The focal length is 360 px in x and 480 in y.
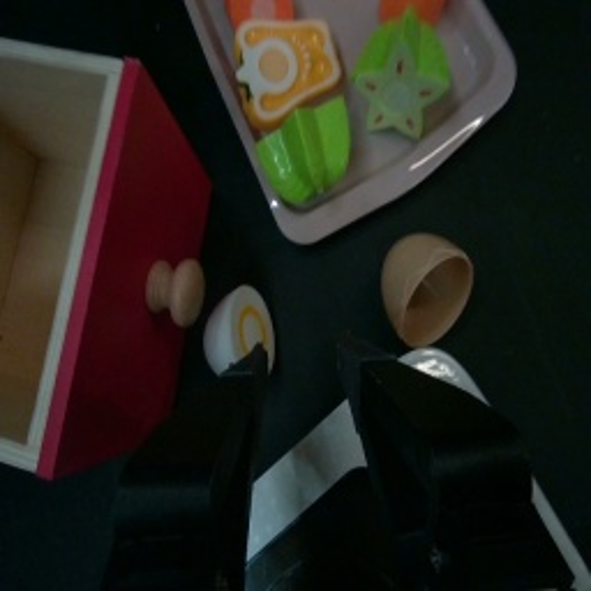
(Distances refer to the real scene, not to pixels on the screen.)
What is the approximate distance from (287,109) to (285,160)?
30 mm

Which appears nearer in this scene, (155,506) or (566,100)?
(155,506)

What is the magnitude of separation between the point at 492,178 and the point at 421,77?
63 mm

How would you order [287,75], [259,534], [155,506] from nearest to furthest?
[155,506] → [259,534] → [287,75]

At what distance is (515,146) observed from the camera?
21.8 cm

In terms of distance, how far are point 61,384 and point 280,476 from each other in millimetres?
93

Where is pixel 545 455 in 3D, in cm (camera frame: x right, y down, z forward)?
(13.5, 6.4, 19.4)

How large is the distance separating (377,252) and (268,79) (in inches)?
4.15

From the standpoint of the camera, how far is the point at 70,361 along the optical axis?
12.7cm

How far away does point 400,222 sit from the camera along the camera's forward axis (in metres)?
0.219

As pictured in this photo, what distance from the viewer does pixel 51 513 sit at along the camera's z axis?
224 mm

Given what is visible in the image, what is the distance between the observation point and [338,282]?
8.61 inches

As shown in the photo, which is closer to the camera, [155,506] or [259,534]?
[155,506]

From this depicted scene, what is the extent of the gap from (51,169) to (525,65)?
1.024 ft

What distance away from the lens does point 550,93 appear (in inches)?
8.63

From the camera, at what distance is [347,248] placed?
0.221 m

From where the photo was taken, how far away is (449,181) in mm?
219

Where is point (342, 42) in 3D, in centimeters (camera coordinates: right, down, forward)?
(3.1, -12.8, 24.0)

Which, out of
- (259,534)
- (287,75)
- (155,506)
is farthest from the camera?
(287,75)

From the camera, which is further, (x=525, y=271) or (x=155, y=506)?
(x=525, y=271)

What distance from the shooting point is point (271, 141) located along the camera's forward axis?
21.2cm

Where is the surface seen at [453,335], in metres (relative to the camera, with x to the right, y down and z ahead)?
(0.090, 0.016, 0.208)

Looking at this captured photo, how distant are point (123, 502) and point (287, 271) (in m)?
0.162
